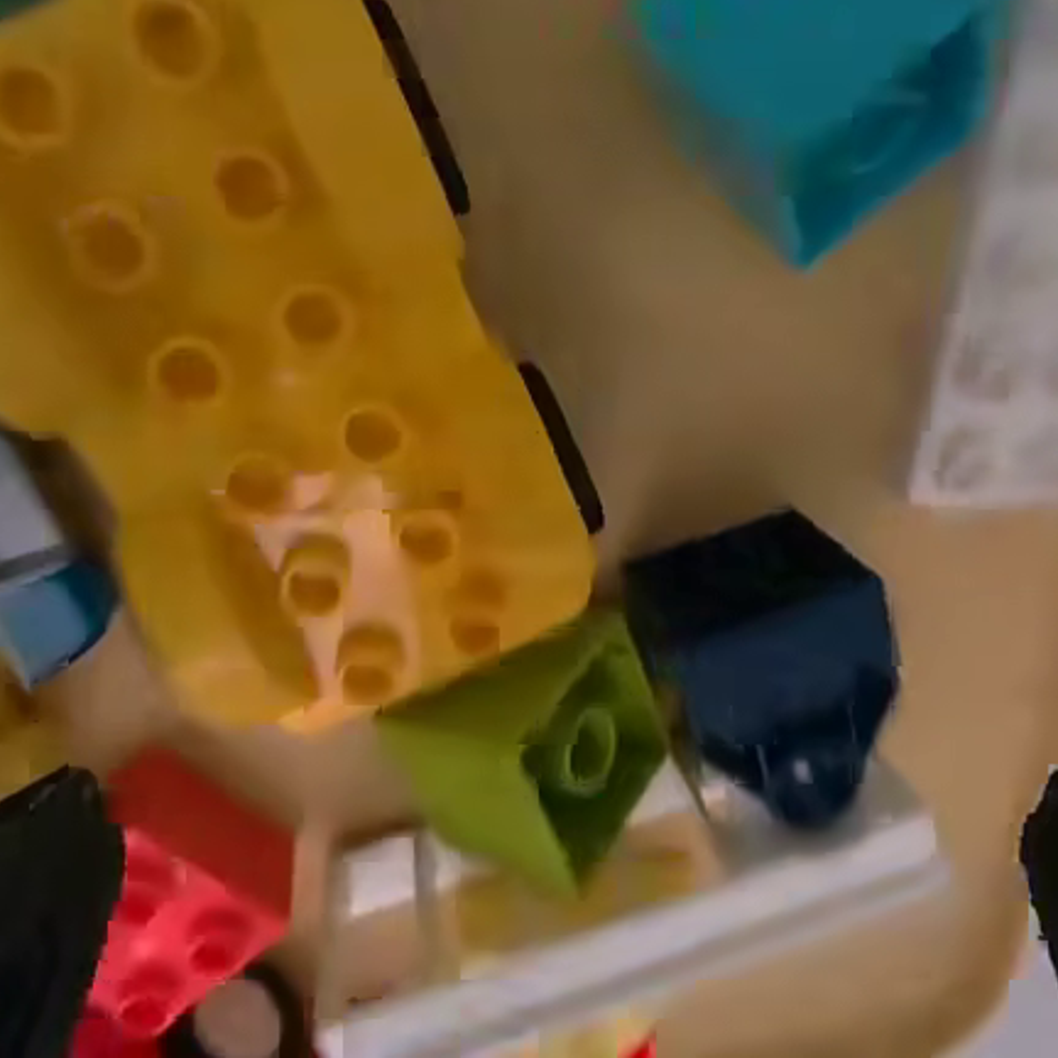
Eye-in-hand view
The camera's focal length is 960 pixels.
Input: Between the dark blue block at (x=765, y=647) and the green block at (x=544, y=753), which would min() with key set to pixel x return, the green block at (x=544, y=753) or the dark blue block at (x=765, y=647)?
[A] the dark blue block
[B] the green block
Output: B
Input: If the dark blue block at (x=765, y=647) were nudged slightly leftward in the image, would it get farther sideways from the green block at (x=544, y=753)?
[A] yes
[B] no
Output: B
